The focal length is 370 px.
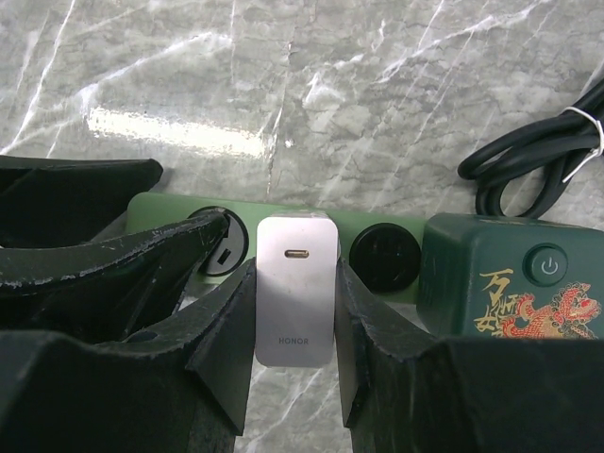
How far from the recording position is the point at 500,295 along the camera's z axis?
127 millimetres

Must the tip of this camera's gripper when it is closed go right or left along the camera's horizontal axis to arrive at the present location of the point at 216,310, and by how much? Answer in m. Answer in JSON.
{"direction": "left", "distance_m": 0.018}

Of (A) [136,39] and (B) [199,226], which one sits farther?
(A) [136,39]

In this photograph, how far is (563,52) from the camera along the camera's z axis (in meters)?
0.229

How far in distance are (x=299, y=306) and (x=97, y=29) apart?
204mm

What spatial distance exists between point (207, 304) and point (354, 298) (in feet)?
0.130

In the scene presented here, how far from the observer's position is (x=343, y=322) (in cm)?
10.6

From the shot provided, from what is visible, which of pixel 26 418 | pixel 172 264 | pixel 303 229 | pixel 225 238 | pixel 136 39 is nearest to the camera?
pixel 26 418

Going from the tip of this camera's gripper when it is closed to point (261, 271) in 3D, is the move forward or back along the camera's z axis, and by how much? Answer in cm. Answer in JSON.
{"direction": "back", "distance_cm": 1.8}

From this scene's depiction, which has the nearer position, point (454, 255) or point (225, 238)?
point (454, 255)

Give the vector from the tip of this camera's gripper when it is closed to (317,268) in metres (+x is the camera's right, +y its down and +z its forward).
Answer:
(0.008, -0.003, -0.018)

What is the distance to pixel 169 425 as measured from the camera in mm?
63

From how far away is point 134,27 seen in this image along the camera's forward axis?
8.48 inches

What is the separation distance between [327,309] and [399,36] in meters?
0.177

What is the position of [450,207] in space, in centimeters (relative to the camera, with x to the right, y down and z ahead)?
(8.8, -1.1, 23.1)

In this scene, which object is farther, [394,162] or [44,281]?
[394,162]

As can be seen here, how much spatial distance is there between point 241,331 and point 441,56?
20.4 centimetres

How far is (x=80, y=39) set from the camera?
0.214 meters

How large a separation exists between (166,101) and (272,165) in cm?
7.3

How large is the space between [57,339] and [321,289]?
0.325 ft

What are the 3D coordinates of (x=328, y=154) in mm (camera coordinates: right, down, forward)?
(12, -43, 226)

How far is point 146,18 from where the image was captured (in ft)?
0.707

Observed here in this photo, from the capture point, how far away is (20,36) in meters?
0.213

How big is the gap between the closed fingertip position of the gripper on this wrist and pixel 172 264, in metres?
0.053

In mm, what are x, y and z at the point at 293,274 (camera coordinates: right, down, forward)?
(-5, 18, 131)

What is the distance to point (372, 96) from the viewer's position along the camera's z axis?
225 millimetres

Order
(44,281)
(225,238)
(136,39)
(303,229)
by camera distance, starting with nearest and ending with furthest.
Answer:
(44,281), (303,229), (225,238), (136,39)
